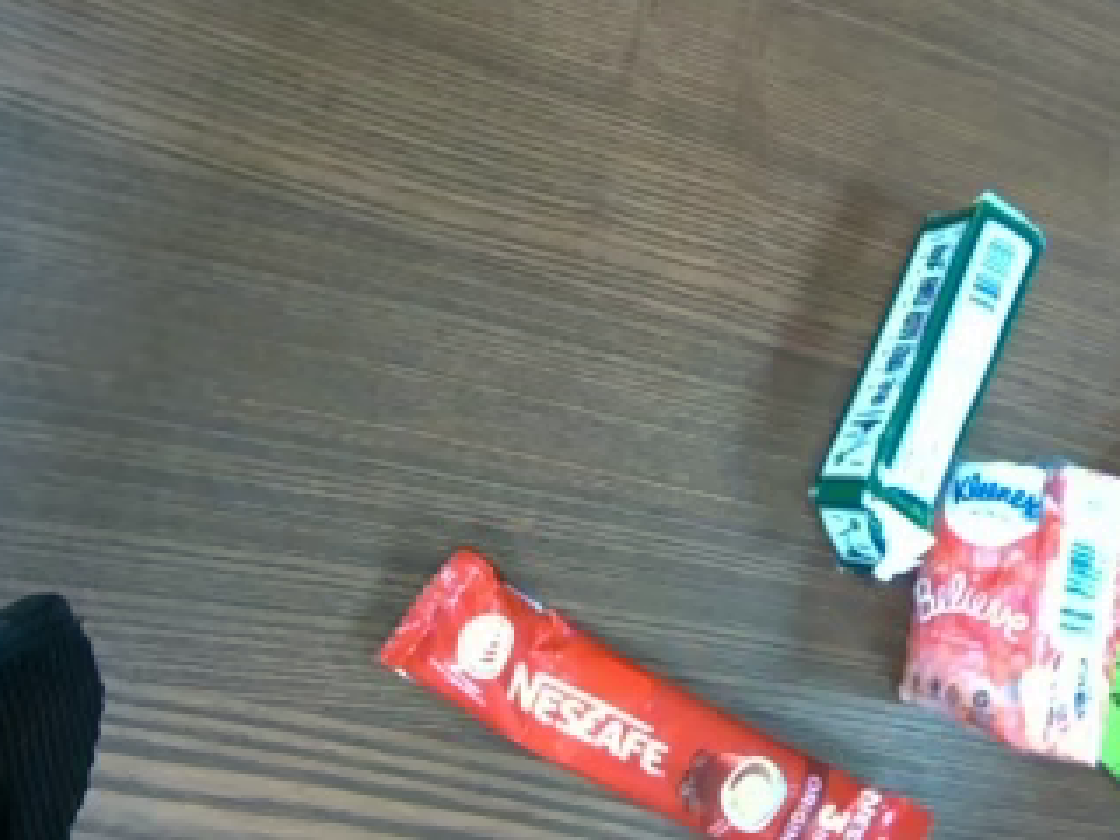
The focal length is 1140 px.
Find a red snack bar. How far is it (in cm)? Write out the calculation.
Position in the image: (488, 649)
Endpoints: (624, 796), (685, 690)
Apparent size = √((685 − 624)² + (796 − 690)²) = 122 px
Actual size ≈ 2.9 cm
Distance from the camera = focal length × actual size ÷ apparent size = 1140 × 2.9 ÷ 122 = 27.1 cm
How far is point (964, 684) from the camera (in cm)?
29.8
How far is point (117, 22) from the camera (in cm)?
27.9
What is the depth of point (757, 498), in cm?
31.9
